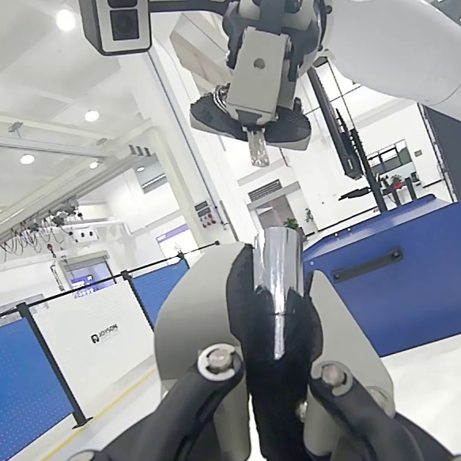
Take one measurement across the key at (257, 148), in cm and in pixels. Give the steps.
Actual size ≈ 1.7 cm
Edges: (253, 130), (261, 167)
Size in pixels = √((261 - 253)² + (167 - 130)²) = 38 px
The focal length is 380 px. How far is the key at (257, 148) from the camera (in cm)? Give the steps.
Distance from the camera = focal length × actual size / size in pixels = 380 × 1.7 / 38 = 17.0 cm
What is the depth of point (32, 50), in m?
4.283
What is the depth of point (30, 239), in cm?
633.5
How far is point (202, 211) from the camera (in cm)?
588.8
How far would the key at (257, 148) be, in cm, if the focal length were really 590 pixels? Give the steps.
Distance from the camera = focal length × actual size / size in pixels = 590 × 1.7 / 38 = 26.4 cm
